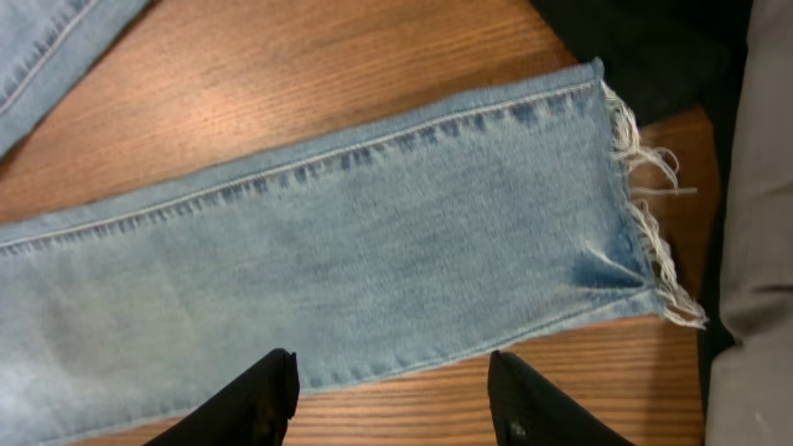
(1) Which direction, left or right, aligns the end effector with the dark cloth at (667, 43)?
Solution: right
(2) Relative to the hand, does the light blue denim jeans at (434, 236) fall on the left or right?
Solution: right
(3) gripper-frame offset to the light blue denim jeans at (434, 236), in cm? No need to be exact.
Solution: right: 2, down: 3, forward: 12
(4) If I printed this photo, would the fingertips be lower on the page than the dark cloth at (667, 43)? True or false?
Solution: true
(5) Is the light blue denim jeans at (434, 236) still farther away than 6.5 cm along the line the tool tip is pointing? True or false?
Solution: true
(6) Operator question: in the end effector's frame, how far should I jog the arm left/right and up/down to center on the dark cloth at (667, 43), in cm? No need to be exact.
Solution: right: 11, up: 7
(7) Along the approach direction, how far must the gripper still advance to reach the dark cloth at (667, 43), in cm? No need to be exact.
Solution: 10
